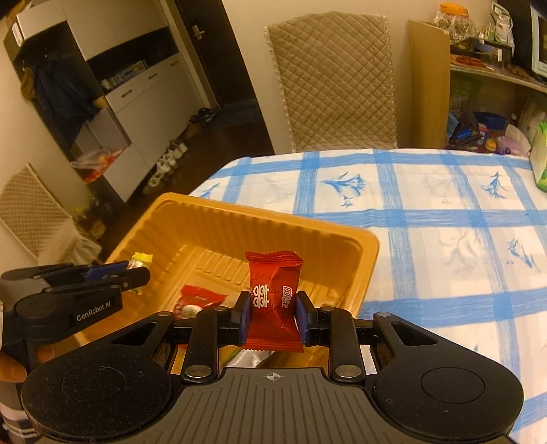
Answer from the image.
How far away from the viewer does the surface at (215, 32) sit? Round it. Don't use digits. Two hundred four centimetres.
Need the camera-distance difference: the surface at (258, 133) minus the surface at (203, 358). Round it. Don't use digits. Two hundred three centimetres.
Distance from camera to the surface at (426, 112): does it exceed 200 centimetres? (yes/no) No.
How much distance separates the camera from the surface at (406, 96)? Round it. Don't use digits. Eighty-nine centimetres.
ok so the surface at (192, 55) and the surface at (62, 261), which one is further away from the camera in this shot The surface at (192, 55).
